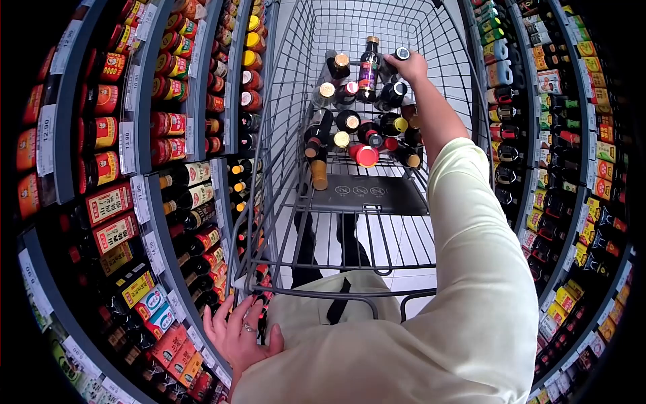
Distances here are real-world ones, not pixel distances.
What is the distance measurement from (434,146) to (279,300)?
620 millimetres

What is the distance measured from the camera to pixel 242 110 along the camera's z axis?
2.604 ft

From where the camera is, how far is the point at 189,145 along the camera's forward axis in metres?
0.450

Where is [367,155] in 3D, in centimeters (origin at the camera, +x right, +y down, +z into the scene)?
(9.1, -9.9, 46.1)

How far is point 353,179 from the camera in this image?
1.729 feet

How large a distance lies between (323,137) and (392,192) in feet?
0.764

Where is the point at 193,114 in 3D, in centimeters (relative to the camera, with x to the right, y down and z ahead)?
(-37.9, -23.5, 45.1)

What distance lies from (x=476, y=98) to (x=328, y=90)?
113.1cm

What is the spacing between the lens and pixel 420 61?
1.145 feet

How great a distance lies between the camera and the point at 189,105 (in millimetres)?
438

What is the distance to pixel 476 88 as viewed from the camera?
899 millimetres

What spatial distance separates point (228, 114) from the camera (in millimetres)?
660

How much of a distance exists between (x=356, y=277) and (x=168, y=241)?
1.775ft

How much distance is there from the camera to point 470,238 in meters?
0.152

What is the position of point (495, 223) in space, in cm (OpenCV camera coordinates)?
(15.5, 2.3, 14.4)

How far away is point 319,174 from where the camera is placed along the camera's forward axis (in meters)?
0.475
